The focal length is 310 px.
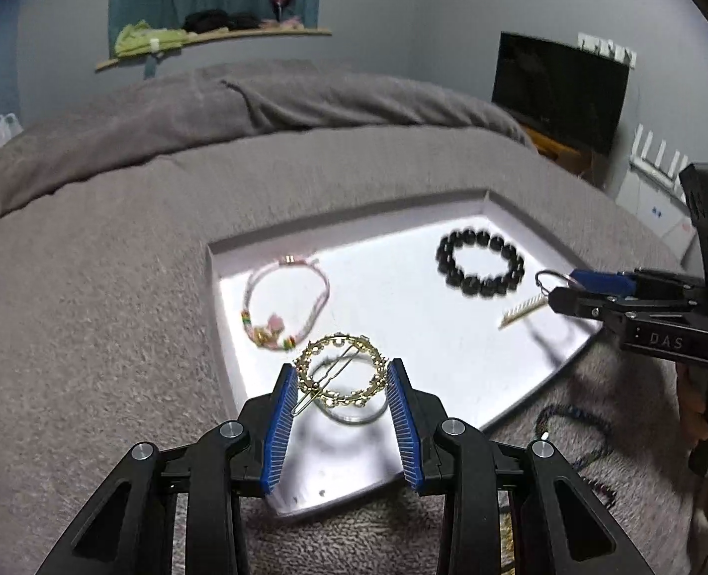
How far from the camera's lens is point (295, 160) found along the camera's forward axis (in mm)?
424

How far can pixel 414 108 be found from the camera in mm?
613

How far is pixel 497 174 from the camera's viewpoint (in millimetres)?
445

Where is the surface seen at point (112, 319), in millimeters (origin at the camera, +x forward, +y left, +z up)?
(191, 196, -25)

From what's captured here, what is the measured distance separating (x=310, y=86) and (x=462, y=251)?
51.1 cm

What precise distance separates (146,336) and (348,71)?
1.06 meters

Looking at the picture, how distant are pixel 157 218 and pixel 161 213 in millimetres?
10

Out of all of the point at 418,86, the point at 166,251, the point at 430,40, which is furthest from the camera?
the point at 430,40

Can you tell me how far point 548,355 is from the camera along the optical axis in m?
0.19

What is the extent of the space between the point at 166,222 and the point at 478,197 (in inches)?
13.64

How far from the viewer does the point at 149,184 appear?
0.37 m

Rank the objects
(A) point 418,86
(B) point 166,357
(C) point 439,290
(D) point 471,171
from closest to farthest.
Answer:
(B) point 166,357 → (C) point 439,290 → (D) point 471,171 → (A) point 418,86

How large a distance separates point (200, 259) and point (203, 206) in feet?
0.34

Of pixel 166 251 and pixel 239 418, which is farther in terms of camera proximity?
pixel 166 251

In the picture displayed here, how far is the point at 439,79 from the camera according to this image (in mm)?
1790

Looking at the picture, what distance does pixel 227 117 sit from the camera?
1.609ft

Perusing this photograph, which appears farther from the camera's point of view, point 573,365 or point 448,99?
point 448,99

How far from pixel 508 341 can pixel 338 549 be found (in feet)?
0.56

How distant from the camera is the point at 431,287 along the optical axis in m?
0.23

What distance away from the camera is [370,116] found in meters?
0.59

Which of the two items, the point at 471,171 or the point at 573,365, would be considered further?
the point at 471,171

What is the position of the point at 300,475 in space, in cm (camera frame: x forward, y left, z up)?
(12.8, 2.6, -9.2)

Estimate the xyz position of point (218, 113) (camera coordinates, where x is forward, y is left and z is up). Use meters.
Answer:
(0.482, 0.260, 0.341)
